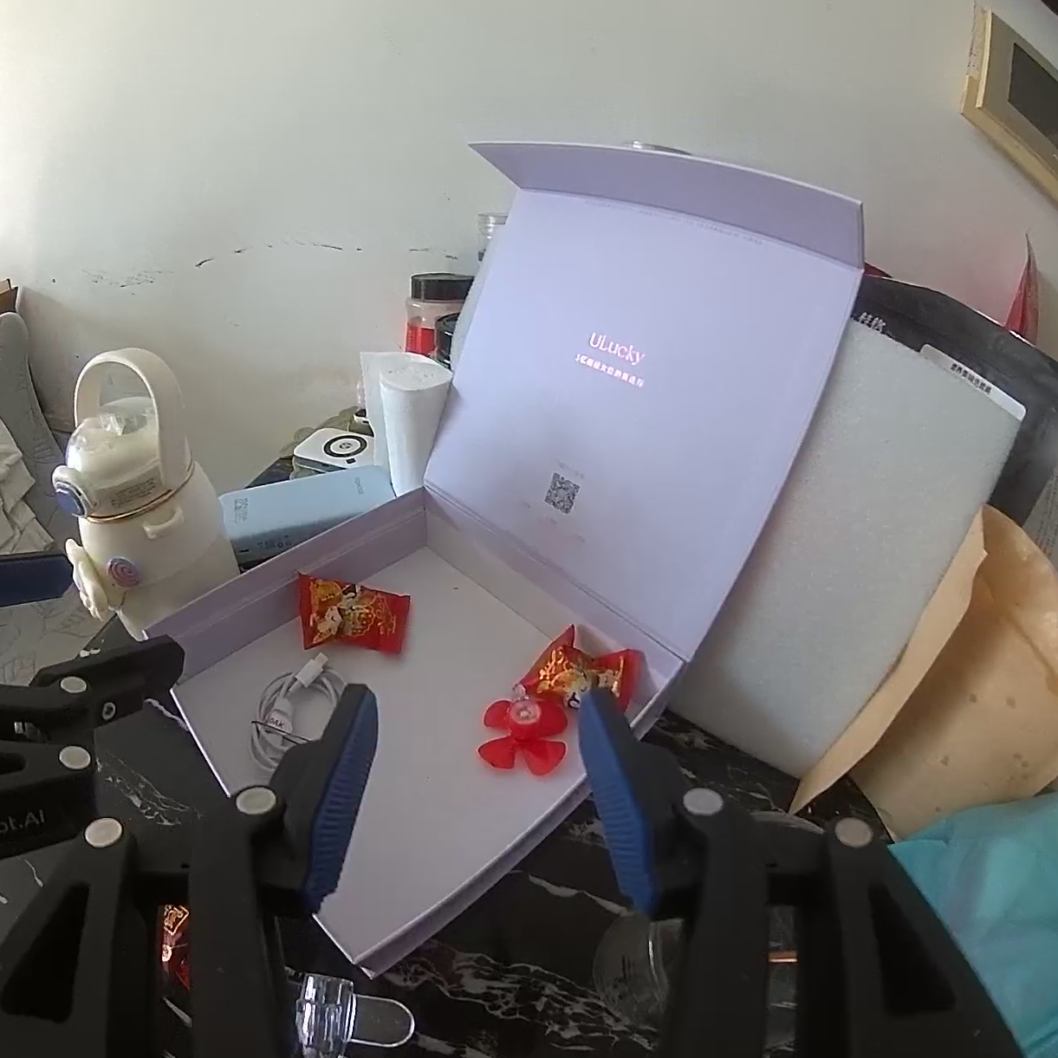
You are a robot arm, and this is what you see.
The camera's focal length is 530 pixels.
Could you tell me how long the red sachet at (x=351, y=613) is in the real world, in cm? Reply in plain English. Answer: The real-world length of the red sachet at (x=351, y=613) comes to approximately 6.9cm.
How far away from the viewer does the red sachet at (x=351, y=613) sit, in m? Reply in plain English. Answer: From the viewpoint of this photo, the red sachet at (x=351, y=613) is 0.325m away.
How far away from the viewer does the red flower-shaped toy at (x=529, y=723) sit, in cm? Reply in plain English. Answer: The red flower-shaped toy at (x=529, y=723) has a depth from the camera of 27.0cm.
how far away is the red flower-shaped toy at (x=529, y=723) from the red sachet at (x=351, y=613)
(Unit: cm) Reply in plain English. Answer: Measured point to point, the red sachet at (x=351, y=613) and the red flower-shaped toy at (x=529, y=723) are 13.0cm apart.
